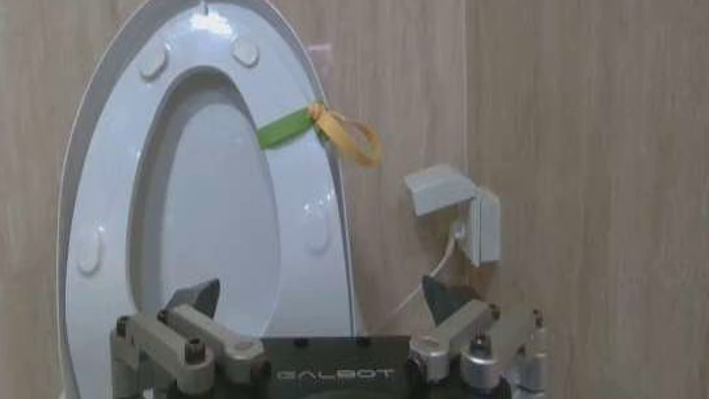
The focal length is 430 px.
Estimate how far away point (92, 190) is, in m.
0.567
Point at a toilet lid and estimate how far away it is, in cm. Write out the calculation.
Position in the image: (176, 201)
Opposite edges: (60, 212), (340, 187)
Span in pixels = √((340 − 60)² + (212 − 187)²) = 281 px
Real span ≈ 37.1 cm
Depth = focal length × real span ÷ span in pixels = 430 × 37.1 ÷ 281 = 56.8 cm
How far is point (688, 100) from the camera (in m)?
0.395
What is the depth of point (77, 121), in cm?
58.1
